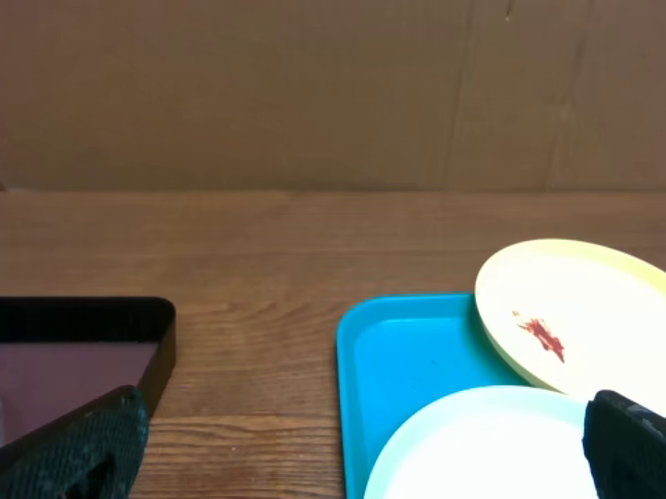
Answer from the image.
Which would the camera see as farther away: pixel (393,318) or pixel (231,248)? pixel (231,248)
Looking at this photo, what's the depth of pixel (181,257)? 47 centimeters
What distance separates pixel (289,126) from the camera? 57 centimeters
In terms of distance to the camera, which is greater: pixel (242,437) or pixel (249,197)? pixel (249,197)
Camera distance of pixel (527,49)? 51 centimeters
